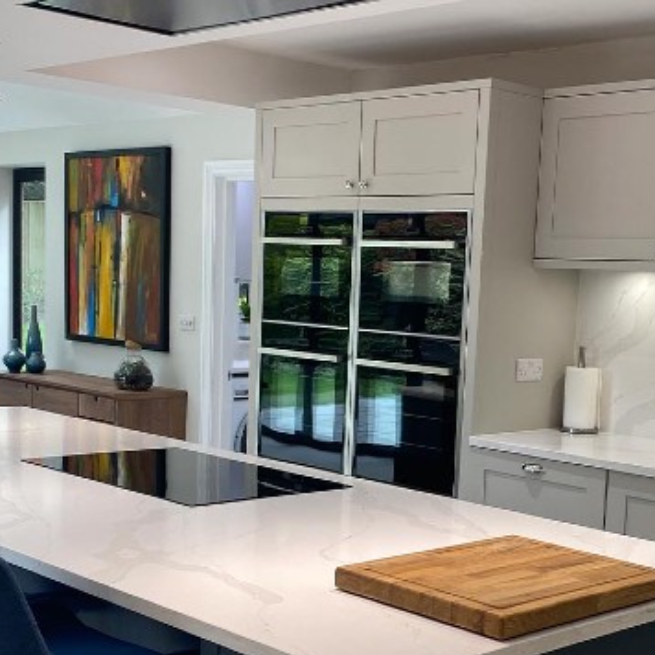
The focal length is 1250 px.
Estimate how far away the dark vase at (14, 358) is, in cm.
810.9
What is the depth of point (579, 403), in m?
5.020
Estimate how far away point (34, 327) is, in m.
8.156
